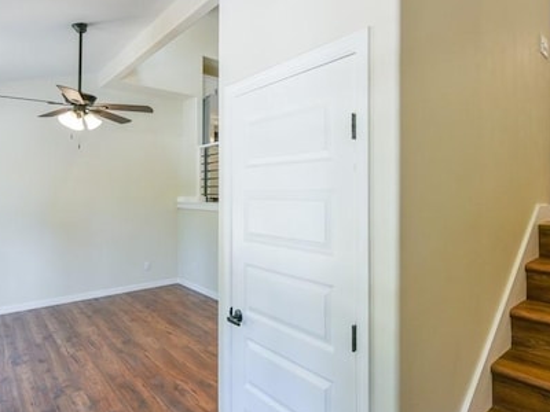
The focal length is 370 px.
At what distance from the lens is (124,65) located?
4.27m

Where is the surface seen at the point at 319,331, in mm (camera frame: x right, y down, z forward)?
(178, 474, 1422)

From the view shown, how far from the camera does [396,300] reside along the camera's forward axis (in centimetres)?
115

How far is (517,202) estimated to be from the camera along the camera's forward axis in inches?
73.3

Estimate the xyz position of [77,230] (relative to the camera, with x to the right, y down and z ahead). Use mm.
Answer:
(-2646, 303, 5327)

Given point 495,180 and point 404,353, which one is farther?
point 495,180

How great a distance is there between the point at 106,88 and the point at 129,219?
189 cm

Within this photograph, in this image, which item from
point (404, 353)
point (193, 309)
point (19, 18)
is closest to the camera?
point (404, 353)

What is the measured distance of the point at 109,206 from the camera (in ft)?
18.1

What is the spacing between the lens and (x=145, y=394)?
9.43 ft

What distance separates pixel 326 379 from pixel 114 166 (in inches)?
195

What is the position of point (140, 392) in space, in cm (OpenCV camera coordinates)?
(-97, 136, 292)

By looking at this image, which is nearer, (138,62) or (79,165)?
(138,62)

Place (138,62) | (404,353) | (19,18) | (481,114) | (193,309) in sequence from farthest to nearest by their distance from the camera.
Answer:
(193,309) → (138,62) → (19,18) → (481,114) → (404,353)

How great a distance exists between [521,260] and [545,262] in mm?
189

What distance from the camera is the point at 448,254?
4.45 ft

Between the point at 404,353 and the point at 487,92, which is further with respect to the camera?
the point at 487,92

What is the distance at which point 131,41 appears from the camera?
3.95m

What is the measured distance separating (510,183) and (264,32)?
1.45 metres

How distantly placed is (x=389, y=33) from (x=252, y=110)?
781mm

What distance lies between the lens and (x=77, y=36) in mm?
3497

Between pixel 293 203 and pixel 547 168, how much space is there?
6.10 feet

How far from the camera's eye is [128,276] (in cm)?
574
